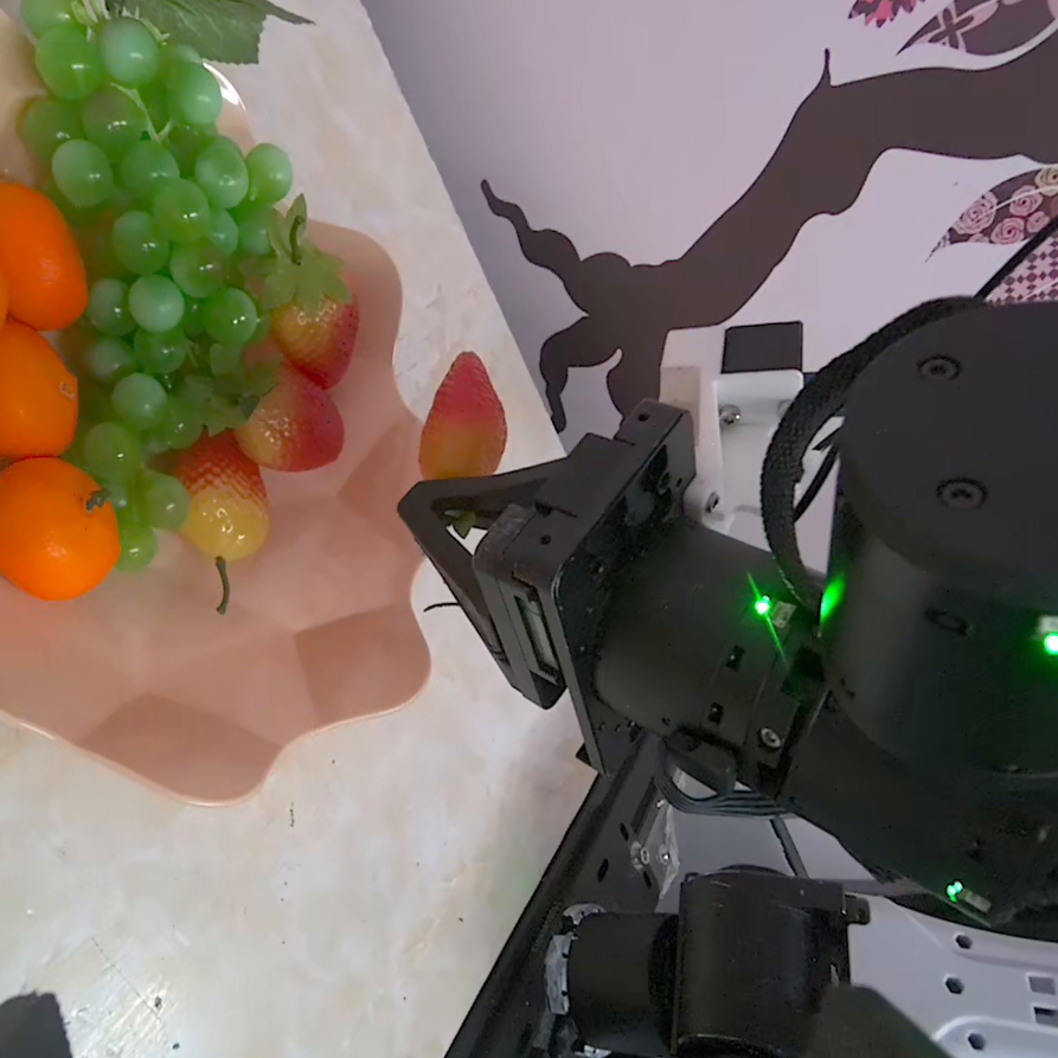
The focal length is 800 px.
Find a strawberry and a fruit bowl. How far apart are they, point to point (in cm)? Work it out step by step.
Strawberry: pixel (292, 436), depth ≈ 31.0 cm
Fruit bowl: pixel (173, 688), depth ≈ 27.3 cm
Gap across the image ≈ 9.5 cm
Depth gap = 31.0 − 27.3 = 3.7 cm
Straight-line distance = √(gap across the image² + depth gap²) = √(9.5² + 3.7²) = 10.2 cm
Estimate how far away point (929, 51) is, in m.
0.453
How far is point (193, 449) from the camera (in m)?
0.298
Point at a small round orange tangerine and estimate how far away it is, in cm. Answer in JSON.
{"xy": [23, 224], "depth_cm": 24.4}
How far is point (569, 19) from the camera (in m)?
0.534
